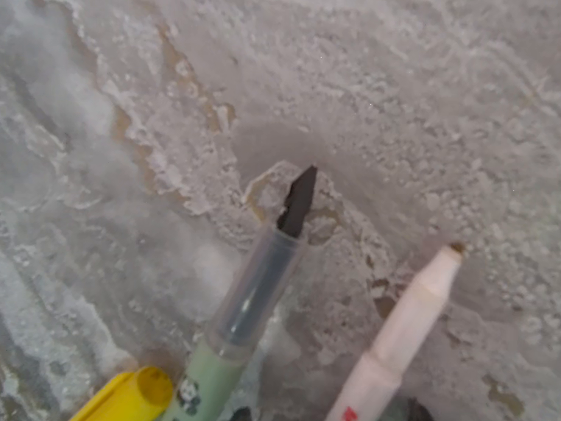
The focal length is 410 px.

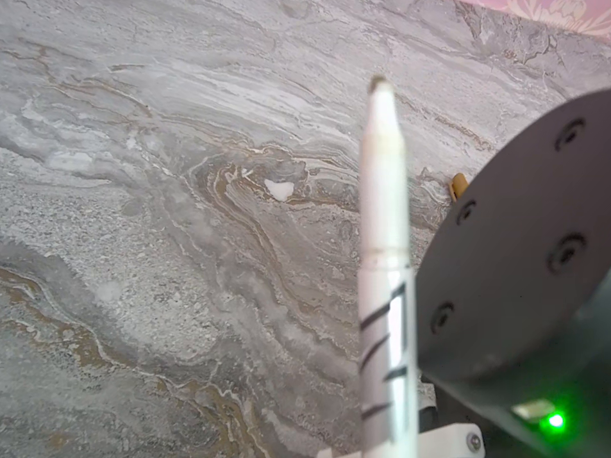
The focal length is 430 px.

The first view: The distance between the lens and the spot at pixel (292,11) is 8.5cm.
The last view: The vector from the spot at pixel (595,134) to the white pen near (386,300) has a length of 4.6cm.
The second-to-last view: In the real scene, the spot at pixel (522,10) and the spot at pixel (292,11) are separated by 4.6cm, point to point.
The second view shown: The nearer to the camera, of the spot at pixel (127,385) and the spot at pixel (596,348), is the spot at pixel (596,348).
